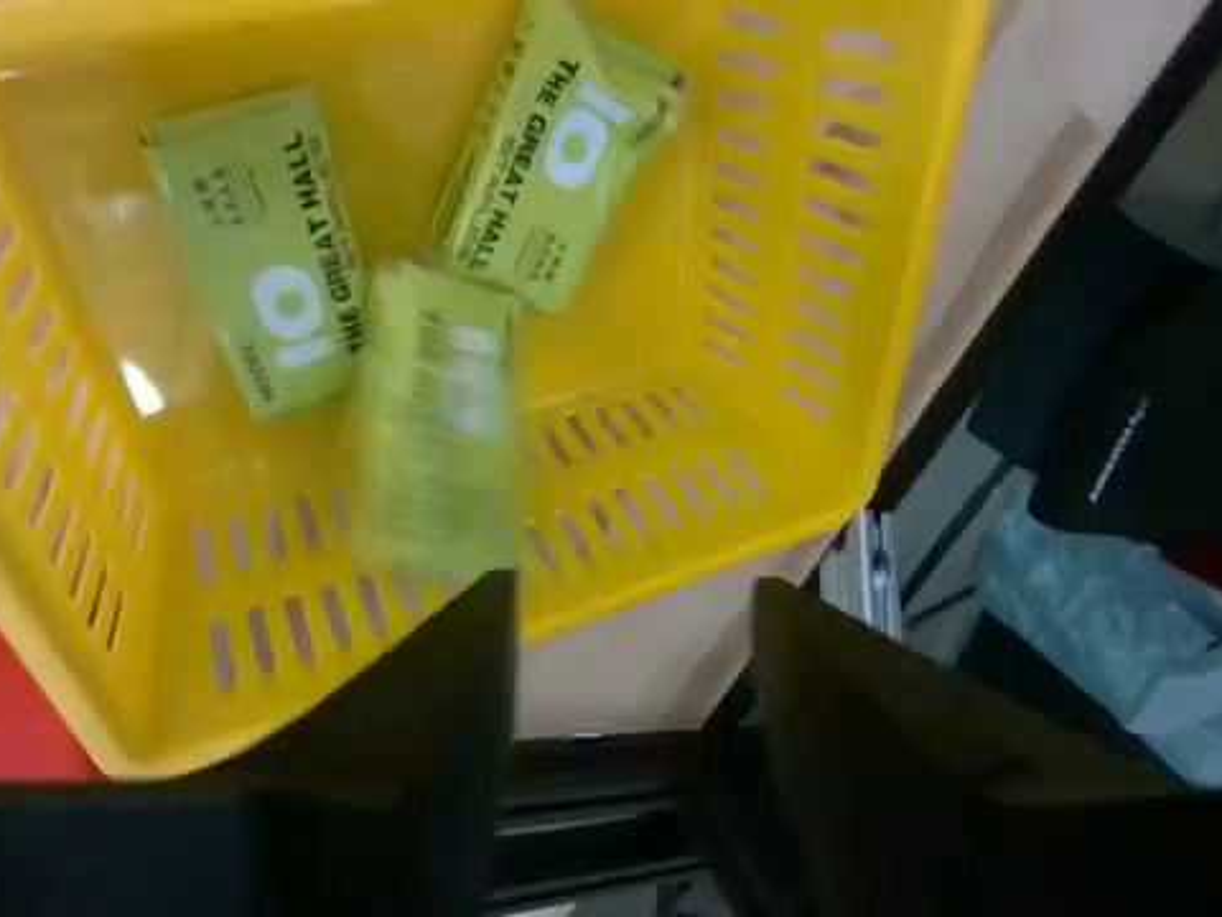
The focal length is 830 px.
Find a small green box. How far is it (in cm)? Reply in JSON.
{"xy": [235, 154], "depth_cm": 16.5}
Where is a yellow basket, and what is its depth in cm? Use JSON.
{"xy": [726, 301], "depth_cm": 24.9}
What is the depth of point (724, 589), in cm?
32.9
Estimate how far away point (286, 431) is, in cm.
21.3
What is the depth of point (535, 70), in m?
0.18
